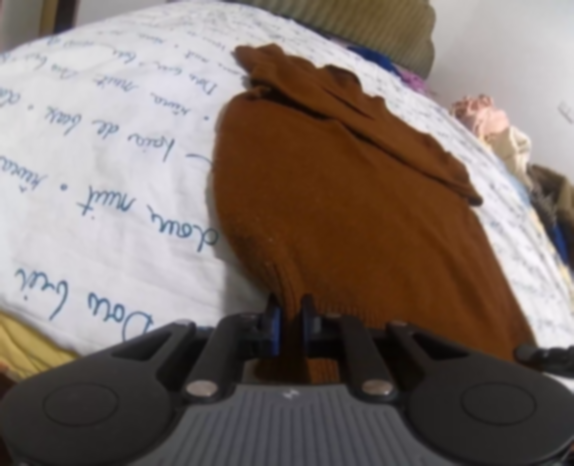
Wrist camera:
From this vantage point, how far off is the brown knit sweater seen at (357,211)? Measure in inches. 9.9
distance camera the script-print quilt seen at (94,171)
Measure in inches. 6.3
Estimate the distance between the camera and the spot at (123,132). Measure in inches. 7.6
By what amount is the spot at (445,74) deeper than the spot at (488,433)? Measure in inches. 77.2
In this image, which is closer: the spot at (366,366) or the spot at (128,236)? spot at (366,366)
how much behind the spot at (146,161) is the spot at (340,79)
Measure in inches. 11.9
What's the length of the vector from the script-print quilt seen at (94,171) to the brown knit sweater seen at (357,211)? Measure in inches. 8.1
